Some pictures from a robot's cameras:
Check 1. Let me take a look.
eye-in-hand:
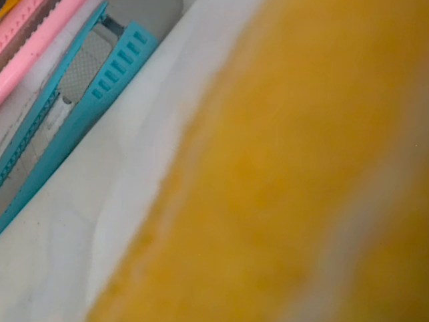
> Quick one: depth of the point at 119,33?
22.6 centimeters.
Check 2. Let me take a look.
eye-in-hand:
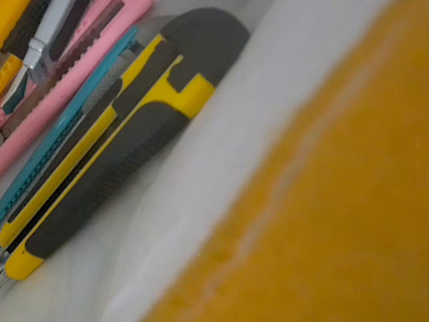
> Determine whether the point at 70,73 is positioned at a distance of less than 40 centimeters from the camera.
Yes.
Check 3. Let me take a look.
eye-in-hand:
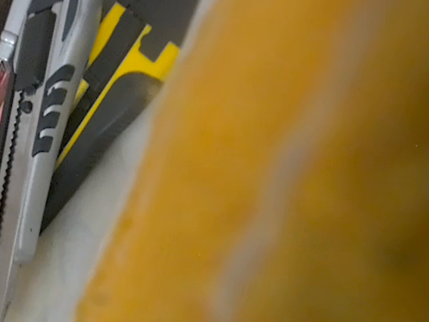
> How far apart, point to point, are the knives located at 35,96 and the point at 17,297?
10.6 centimeters.
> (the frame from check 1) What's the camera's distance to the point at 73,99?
22.7 centimeters.
